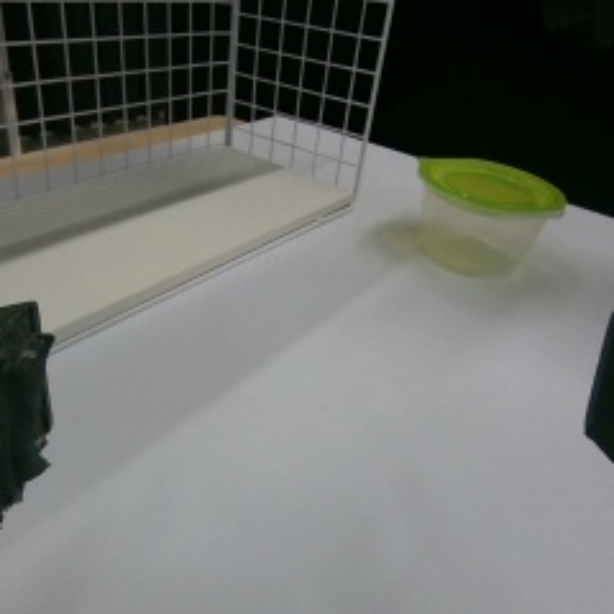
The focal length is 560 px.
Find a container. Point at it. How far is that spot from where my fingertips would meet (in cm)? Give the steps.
Where the fingertips would meet: pixel (313, 344), depth ~ 11.4 cm
Container: pixel (489, 200), depth ~ 37.6 cm
Ahead = object depth - fingertip depth = 37.6 - 11.4 = 26.2 cm
Right of the fingertips ~ 14.2 cm
Down from the fingertips ~ -8.0 cm
Straight-line distance = sqrt(ahead**2 + right**2 + down**2) = sqrt(26.2**2 + 14.2**2 + (-8.0)**2) = 30.9 cm
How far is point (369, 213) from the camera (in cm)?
49.8
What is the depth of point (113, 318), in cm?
31.9
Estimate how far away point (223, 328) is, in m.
0.330
